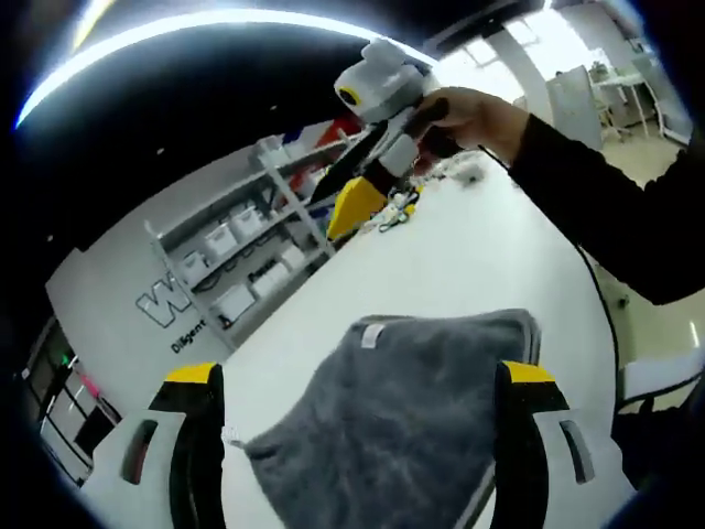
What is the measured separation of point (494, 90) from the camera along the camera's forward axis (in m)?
3.35

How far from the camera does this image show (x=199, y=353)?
2044 millimetres

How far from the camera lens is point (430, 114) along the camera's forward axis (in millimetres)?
158

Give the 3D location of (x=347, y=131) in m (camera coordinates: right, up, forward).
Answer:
(-0.184, 2.784, 4.401)

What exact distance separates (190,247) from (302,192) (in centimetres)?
167.1

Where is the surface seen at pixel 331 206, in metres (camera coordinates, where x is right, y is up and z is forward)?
(-0.422, 0.945, 3.820)

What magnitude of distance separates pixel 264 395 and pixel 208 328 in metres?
2.32

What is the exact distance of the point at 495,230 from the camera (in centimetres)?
44.3

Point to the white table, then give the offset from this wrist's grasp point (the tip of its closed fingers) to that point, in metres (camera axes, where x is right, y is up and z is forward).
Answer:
(463,254), offset (0.227, 0.070, 0.331)

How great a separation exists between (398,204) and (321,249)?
1.67 meters

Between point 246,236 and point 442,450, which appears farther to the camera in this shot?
point 246,236

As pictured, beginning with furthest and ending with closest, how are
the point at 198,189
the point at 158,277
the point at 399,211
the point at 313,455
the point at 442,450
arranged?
the point at 198,189, the point at 158,277, the point at 399,211, the point at 313,455, the point at 442,450

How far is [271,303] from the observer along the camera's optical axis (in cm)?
269.5

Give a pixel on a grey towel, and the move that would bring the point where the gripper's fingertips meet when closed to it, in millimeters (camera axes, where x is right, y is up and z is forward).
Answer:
(408, 413), offset (62, -121, 97)

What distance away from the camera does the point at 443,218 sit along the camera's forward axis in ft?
2.35

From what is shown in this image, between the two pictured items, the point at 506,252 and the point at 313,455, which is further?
the point at 506,252

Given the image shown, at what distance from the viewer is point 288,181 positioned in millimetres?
3266

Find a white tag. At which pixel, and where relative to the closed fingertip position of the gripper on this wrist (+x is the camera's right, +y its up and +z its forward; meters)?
[369,332], offset (0.026, -0.069, 0.269)

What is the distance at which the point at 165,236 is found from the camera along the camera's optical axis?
5.461 ft

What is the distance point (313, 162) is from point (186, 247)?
228.6 centimetres
